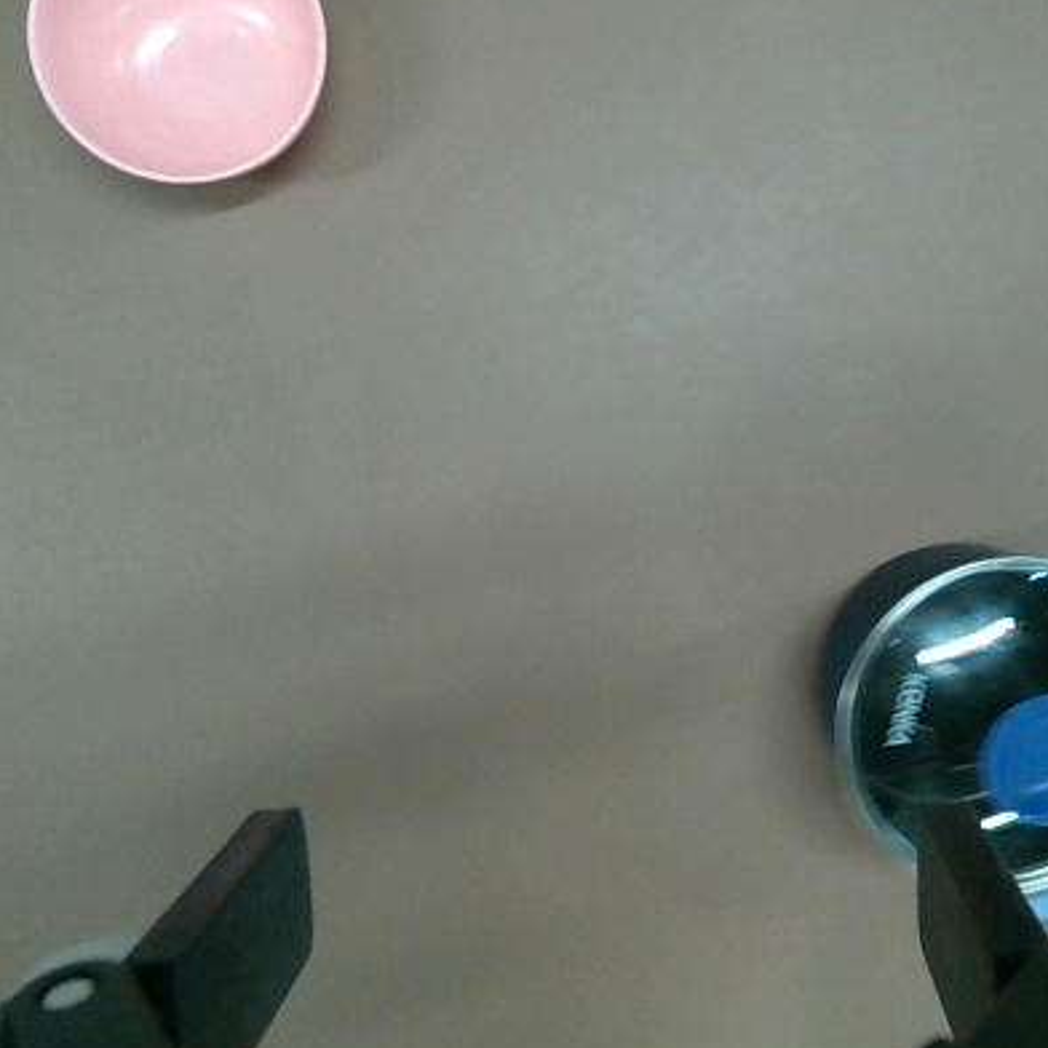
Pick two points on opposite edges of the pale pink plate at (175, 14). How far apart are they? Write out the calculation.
Real span ≈ 13.8 cm
Edges: (28, 38), (324, 38)
Span in pixels = 324 - 28 = 296 px
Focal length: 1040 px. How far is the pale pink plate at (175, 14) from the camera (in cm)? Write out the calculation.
Distance from the camera = focal length * real span / span in pixels = 1040 * 13.8 / 296 = 48.5 cm
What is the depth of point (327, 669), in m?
0.560
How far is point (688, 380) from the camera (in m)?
0.569
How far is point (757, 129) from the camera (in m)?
0.565
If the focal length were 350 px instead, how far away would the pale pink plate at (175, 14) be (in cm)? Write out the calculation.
Distance from the camera = focal length * real span / span in pixels = 350 * 13.8 / 296 = 16.3 cm
